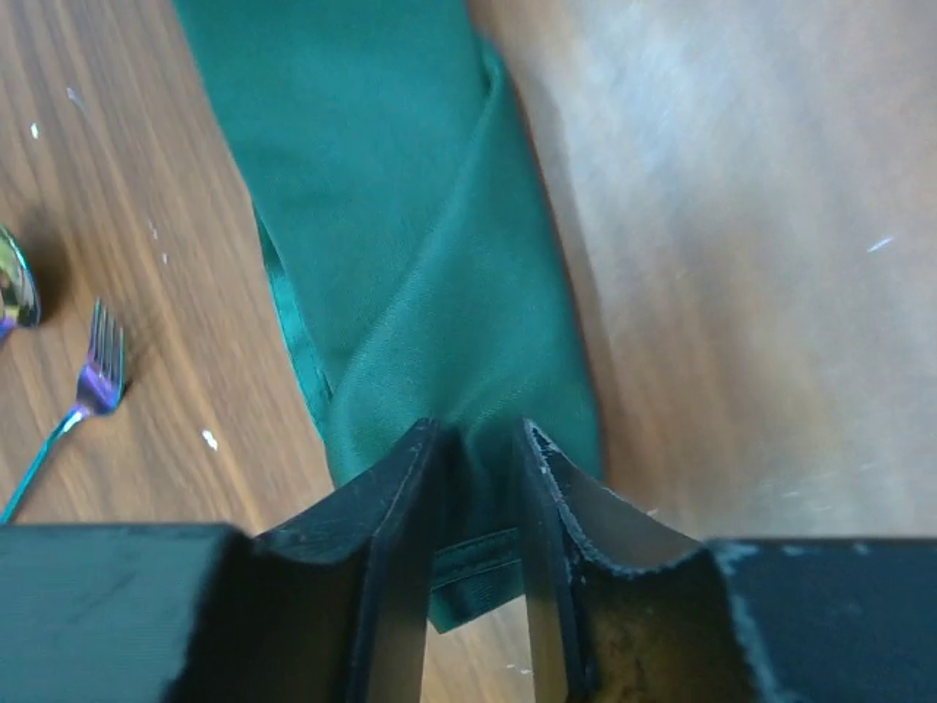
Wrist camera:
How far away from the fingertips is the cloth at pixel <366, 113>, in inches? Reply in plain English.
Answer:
The Euclidean distance from the gripper fingertips to the cloth at pixel <366, 113> is 3.8 inches.
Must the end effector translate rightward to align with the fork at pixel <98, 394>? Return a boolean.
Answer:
false
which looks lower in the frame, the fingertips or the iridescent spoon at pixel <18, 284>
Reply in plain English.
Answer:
The fingertips are lower in the frame.
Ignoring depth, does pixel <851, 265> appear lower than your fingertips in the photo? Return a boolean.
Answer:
False.
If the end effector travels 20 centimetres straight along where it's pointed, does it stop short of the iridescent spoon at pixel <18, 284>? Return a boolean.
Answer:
false
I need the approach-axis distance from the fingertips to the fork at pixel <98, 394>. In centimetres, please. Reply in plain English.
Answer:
The axial distance from the jaws to the fork at pixel <98, 394> is 5.8 centimetres.
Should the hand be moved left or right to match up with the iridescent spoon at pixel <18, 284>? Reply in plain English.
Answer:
In the photo, the iridescent spoon at pixel <18, 284> is found to the left of the gripper.
